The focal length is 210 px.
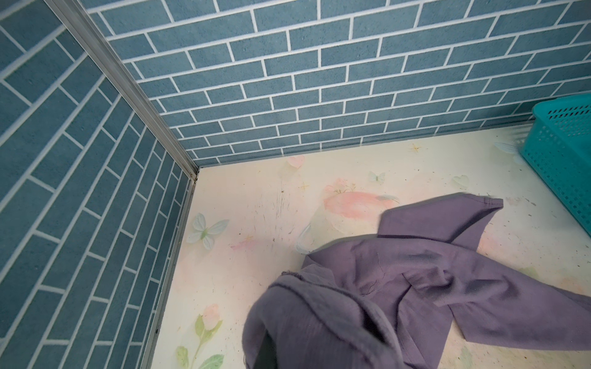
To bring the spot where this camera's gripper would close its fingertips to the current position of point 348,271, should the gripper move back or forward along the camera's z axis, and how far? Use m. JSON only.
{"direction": "forward", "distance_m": 0.348}

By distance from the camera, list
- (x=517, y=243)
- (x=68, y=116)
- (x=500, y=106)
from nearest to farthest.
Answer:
(x=68, y=116)
(x=517, y=243)
(x=500, y=106)

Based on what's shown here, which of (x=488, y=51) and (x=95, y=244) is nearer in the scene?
(x=95, y=244)

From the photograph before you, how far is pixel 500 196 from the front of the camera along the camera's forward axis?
0.489 meters

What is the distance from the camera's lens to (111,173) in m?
0.427

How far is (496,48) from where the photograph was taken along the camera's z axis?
1.447 feet

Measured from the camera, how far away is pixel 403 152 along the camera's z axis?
596 mm

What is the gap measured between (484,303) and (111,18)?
843 millimetres

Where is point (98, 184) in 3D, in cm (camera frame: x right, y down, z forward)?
(-36.3, -3.1, 39.8)

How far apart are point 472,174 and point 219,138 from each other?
2.263 ft

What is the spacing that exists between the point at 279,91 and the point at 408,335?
540mm

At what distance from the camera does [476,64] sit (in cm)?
46.4

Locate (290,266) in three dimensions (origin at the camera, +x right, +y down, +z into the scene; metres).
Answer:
(0.006, 0.139, 0.467)

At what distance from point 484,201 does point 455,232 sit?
11.2cm

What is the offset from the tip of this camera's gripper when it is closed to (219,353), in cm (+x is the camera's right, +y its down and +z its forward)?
(-13.3, 22.6, 30.8)

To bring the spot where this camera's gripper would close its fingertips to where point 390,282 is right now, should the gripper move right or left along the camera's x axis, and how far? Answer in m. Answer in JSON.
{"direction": "right", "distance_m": 0.211}

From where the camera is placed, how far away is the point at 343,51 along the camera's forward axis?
0.437 m

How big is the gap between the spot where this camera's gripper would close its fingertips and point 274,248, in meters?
0.405

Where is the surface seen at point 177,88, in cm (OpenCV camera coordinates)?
(-26.3, -25.1, 49.1)

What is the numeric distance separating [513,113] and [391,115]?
32.7 centimetres

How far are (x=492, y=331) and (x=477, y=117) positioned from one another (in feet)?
1.650

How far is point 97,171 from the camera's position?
0.398 m

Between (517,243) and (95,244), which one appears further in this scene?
(517,243)

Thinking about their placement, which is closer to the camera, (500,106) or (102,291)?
(102,291)

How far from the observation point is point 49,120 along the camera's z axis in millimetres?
330

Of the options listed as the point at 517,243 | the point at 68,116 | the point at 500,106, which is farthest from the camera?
the point at 500,106

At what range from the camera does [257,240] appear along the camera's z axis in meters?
0.512
